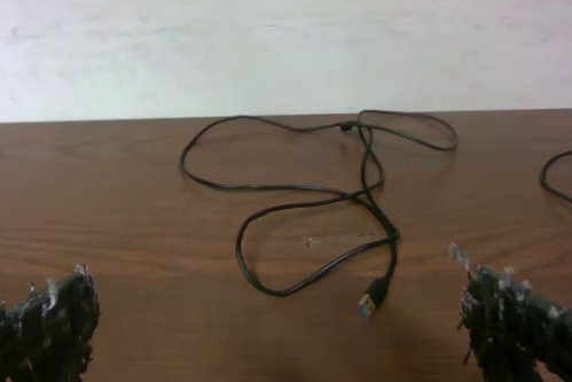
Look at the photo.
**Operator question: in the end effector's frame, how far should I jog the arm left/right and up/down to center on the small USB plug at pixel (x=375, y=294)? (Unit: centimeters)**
Right 8.1 centimeters and down 13.6 centimeters

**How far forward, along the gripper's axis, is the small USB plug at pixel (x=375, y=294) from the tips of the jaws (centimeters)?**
15.5 centimeters

